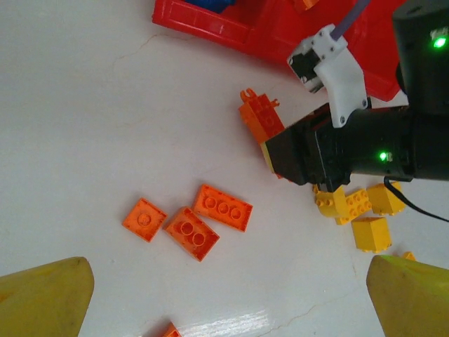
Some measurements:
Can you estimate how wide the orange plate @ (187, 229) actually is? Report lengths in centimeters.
Somewhere near 3.0 cm.

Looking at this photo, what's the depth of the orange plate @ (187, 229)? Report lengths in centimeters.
It's about 27.4 cm away.

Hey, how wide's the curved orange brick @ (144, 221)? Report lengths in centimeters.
It measures about 3.1 cm.

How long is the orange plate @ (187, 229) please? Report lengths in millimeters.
It comes to about 49 mm.

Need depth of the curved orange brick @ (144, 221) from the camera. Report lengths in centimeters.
The curved orange brick @ (144, 221) sits about 26.8 cm away.

